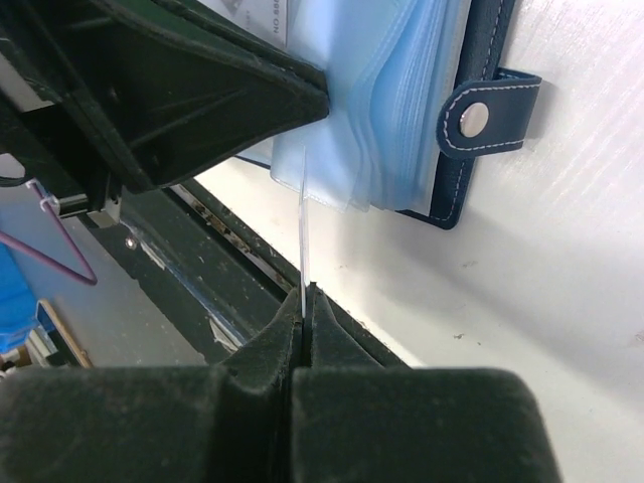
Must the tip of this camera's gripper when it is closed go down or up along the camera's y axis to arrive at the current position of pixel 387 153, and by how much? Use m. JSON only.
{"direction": "up", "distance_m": 0.055}

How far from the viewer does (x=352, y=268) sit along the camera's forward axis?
0.201 meters

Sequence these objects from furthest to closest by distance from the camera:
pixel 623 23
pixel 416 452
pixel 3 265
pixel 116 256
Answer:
pixel 3 265 → pixel 116 256 → pixel 623 23 → pixel 416 452

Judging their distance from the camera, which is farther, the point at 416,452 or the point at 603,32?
the point at 603,32

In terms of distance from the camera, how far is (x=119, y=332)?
1.513 feet

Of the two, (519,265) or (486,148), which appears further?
(519,265)

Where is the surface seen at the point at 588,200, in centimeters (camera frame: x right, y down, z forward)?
(8.6, -1.4, 12.7)

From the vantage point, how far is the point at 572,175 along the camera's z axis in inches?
5.03

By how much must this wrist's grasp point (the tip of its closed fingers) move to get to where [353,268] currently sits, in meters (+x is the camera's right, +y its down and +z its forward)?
(0.021, -0.007, 0.052)

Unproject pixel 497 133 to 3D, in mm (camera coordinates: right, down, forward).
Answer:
(52, -33, 118)

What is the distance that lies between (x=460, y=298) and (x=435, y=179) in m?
0.052

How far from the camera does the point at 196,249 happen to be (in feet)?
0.957

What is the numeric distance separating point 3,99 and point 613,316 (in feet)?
0.649

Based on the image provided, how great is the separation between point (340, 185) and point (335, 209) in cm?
2.3

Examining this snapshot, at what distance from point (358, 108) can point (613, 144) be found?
86mm

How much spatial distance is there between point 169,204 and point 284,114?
169mm

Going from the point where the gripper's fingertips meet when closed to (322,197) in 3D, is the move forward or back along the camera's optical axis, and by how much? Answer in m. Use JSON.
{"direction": "forward", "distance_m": 0.034}

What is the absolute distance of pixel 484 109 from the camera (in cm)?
11.0

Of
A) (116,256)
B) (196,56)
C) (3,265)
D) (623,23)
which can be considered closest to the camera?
(623,23)

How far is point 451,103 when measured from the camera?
106 millimetres

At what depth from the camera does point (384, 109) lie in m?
0.149

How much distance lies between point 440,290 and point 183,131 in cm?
12.5

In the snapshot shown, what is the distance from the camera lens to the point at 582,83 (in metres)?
0.118

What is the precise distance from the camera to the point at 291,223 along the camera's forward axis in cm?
21.9

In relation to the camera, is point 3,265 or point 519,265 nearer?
point 519,265

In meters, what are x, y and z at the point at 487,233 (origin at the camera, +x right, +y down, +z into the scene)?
(0.063, -0.004, 0.152)

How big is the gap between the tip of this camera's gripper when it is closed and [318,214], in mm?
65
